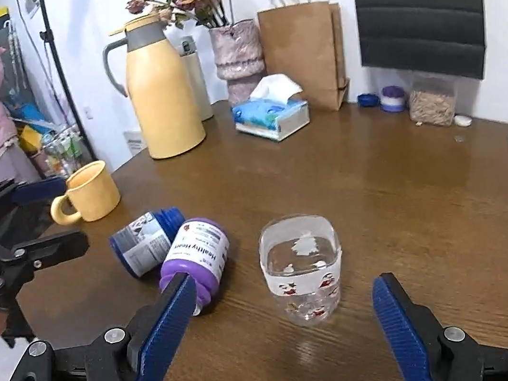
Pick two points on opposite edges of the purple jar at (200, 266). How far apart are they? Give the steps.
True size ≈ 5.9 cm
Edge pixels: (169, 251), (221, 276)
Apparent size = √((221 − 169)² + (276 − 251)²) = 58 px
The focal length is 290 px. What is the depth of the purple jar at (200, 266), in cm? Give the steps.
Depth = focal length × true size ÷ apparent size = 290 × 5.9 ÷ 58 = 29.5 cm
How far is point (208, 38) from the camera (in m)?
0.74
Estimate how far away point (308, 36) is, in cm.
60.7
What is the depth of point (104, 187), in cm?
45.7
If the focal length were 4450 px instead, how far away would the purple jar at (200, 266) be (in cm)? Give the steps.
Depth = focal length × true size ÷ apparent size = 4450 × 5.9 ÷ 58 = 452.7 cm
